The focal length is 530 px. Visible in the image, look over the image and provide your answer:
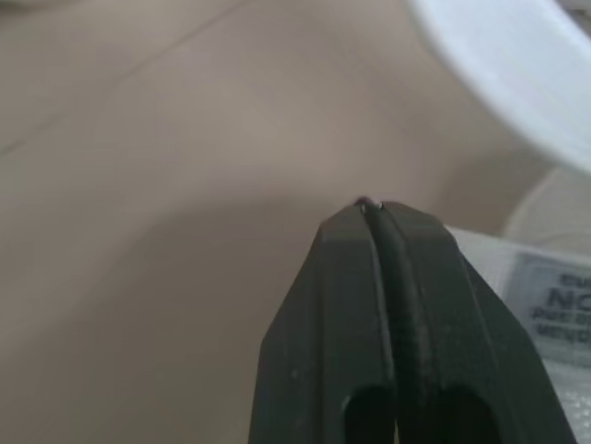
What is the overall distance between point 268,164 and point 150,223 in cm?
3.1

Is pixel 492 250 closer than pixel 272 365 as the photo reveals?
No

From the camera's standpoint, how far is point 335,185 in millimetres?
127

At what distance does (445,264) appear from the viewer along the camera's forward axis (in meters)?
0.069

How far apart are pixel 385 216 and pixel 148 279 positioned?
0.048 m

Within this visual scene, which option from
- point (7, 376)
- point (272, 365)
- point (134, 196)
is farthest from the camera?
point (134, 196)

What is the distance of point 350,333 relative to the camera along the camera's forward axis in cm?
6.1

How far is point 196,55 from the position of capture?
13.8 centimetres

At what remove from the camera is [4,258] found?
97mm

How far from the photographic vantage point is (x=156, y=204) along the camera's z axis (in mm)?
112

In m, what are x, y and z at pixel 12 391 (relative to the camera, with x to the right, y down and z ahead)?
(-0.044, 0.026, 0.087)

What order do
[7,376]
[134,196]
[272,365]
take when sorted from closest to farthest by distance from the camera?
1. [272,365]
2. [7,376]
3. [134,196]

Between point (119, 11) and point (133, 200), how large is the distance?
0.194 feet

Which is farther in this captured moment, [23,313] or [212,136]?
[212,136]

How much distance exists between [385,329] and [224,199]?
6.4cm

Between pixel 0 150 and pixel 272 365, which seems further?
pixel 0 150

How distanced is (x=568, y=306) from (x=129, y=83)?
0.105 m

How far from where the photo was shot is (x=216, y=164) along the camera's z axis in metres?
0.121

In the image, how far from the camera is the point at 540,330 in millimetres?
80

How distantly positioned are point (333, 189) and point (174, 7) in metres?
0.069

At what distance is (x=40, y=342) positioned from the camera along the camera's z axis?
0.092 meters

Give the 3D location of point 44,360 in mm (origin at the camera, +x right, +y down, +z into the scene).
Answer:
(-41, 23, 90)

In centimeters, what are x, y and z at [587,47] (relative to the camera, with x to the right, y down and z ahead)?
(6.7, -4.0, 11.5)
